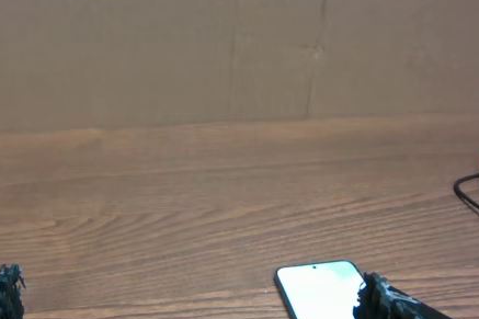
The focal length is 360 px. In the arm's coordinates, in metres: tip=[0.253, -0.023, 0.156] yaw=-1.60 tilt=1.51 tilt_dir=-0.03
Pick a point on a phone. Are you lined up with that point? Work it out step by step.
Phone: at (318, 285)
Where the gripper would land if lowered straight down: below the picture
Offset right in the picture ~ 0.112 m
Offset up in the picture ~ 0.150 m
Picture right, in the arm's axes = (cos(yaw), sin(yaw)) = (cos(-1.60), sin(-1.60)) = (-0.029, -1.000)
Picture up, in the arm's axes = (-sin(yaw), cos(yaw)) = (1.000, -0.029)
Move = offset right * picture right + offset up * picture up = 0.112 * (-0.029, -1.000) + 0.150 * (1.000, -0.029) = (0.147, -0.116) m
Target = tip + move = (0.253, -0.023) + (0.147, -0.116) = (0.400, -0.139) m
Distance to move = sqrt(0.147**2 + (-0.116)**2) = 0.187 m
Lined up (within 0.02 m)? 0.187 >= 0.02, so no
